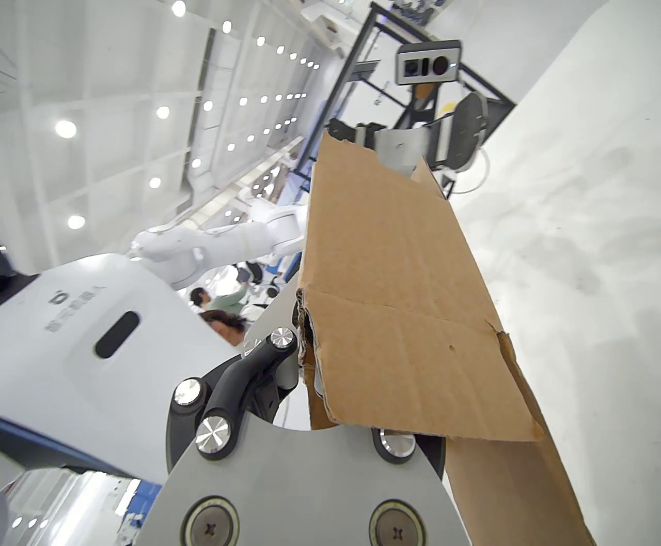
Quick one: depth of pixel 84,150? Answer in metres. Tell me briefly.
Estimated at 2.70 m.
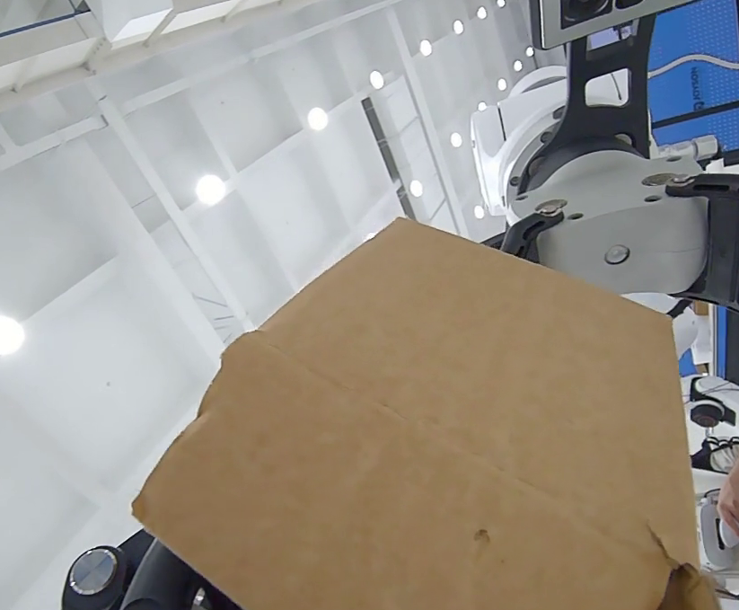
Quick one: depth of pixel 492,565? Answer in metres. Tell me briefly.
Estimated at 0.06 m.
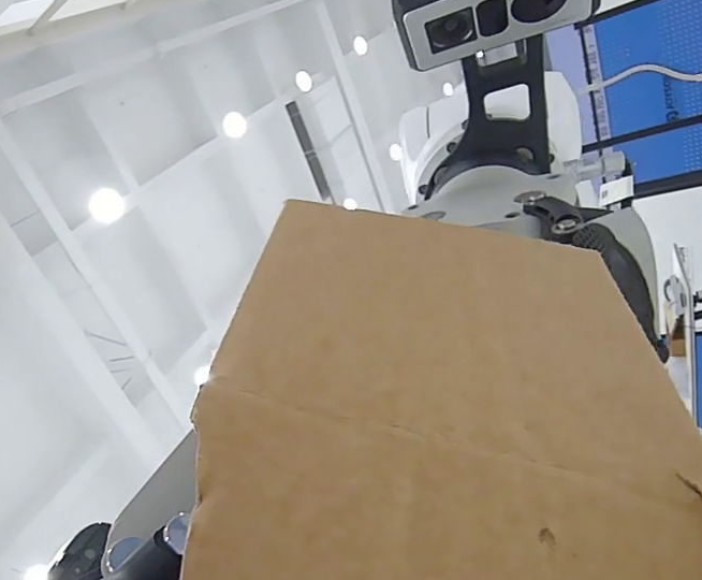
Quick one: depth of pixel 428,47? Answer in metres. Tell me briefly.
Estimated at 0.22 m.
